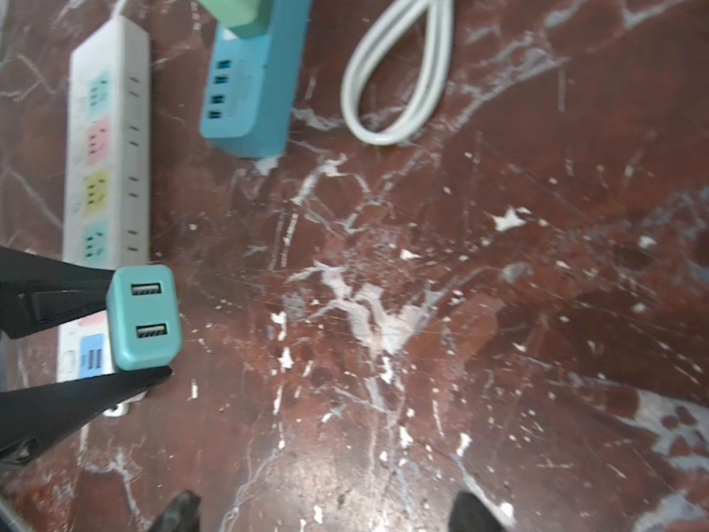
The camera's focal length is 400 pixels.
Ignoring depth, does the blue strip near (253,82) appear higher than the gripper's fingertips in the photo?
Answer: yes
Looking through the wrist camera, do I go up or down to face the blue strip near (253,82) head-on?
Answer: up
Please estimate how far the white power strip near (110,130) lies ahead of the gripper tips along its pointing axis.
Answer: about 279 mm
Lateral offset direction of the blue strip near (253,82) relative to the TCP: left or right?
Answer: left
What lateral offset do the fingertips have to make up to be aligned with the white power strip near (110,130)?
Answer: left by 165 mm
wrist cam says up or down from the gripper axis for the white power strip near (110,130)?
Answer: up
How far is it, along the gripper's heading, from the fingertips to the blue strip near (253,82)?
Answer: about 207 mm
